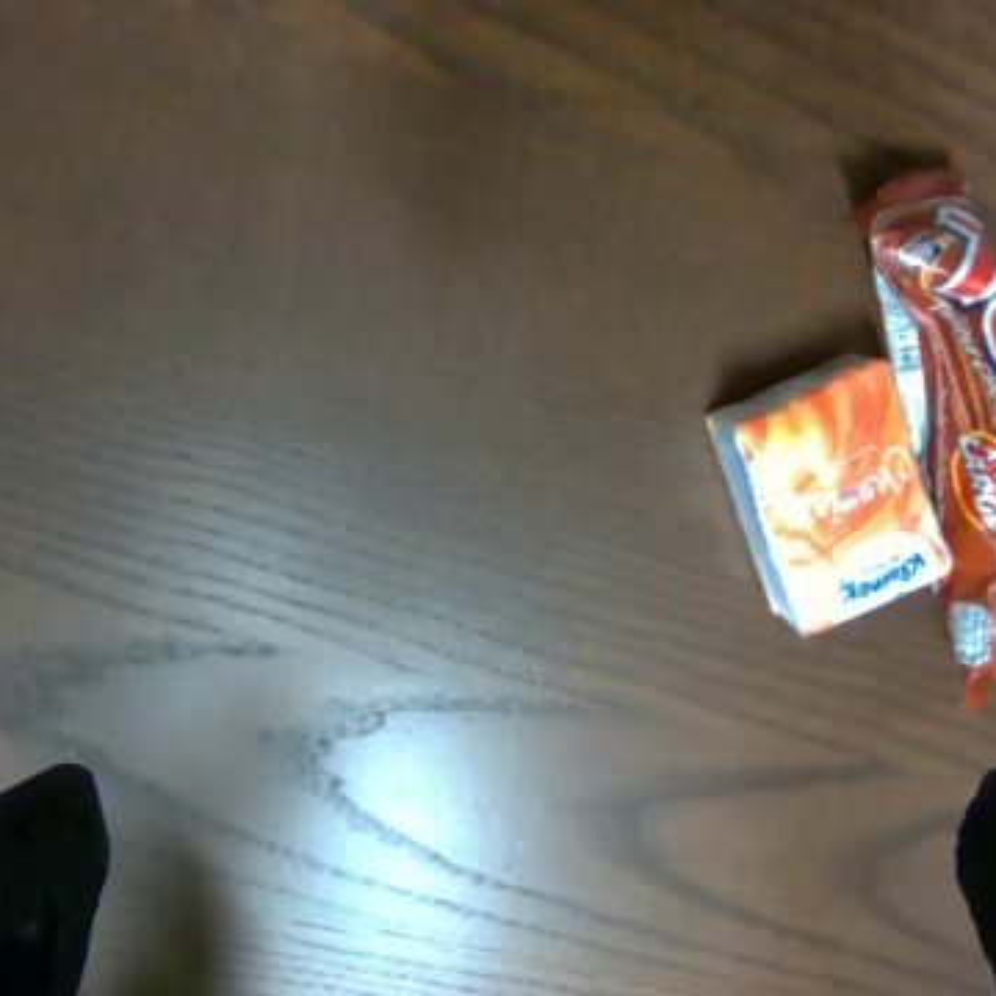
How wide is the orange box at pixel 809,441 where the fingers would close on it? In cm, please. Number only.
=> 5.3
For this image, determine the depth of the orange box at pixel 809,441. In cm, please. Number only.
=> 25.9
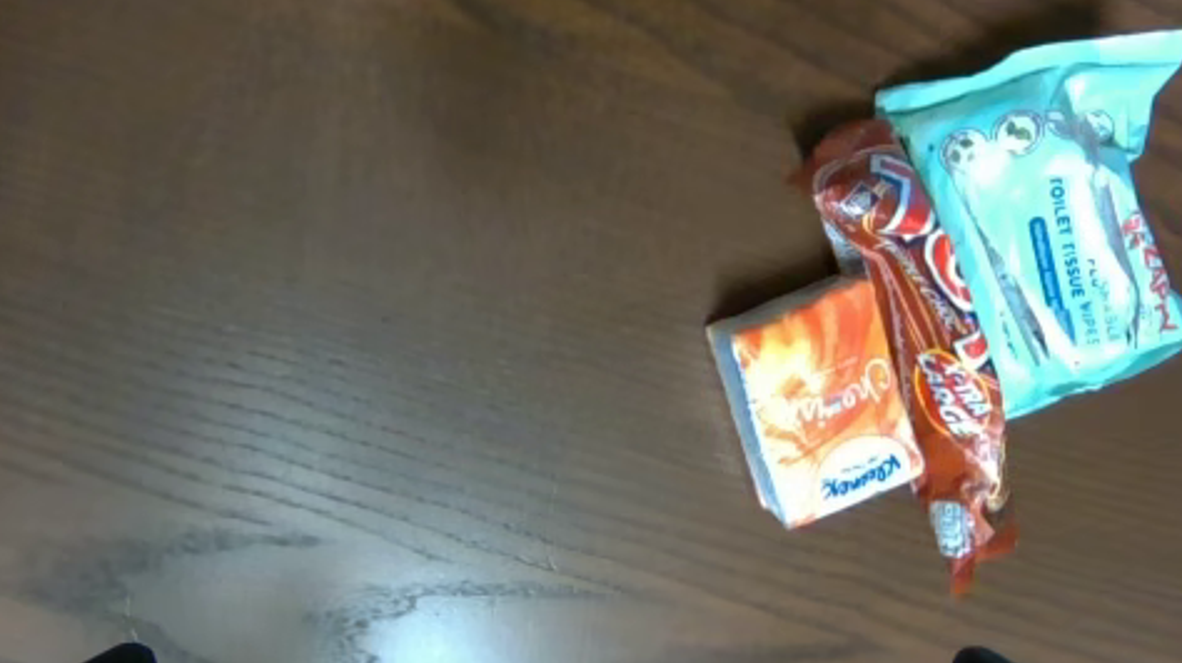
For this image, determine the depth of the teal pack at pixel 1021,133. In cm, please. Number only.
=> 25.1
